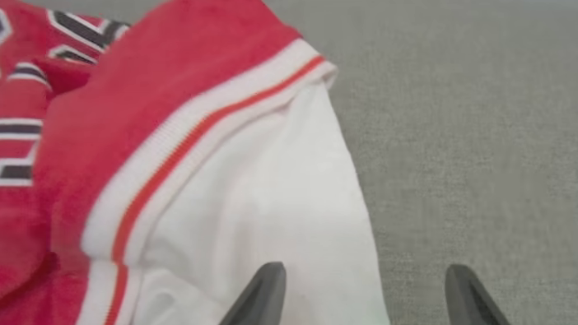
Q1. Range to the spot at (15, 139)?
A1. Its depth is about 13.6 centimetres.

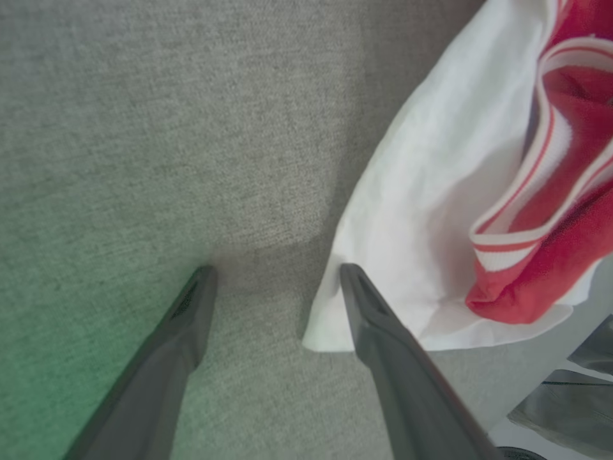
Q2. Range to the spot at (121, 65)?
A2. Its depth is about 8.3 centimetres.

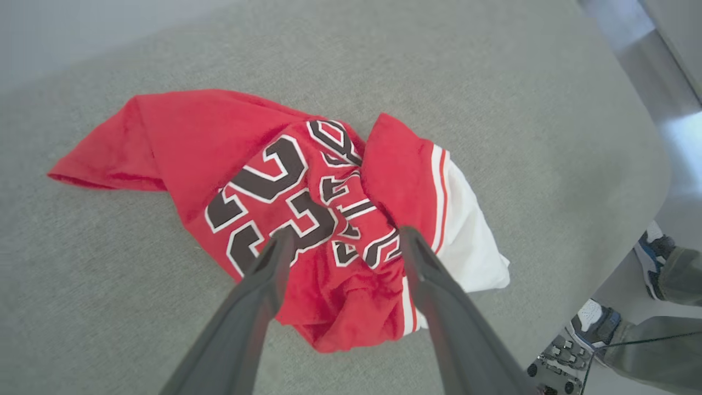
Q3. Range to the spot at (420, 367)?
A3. Its depth is about 24.0 centimetres.

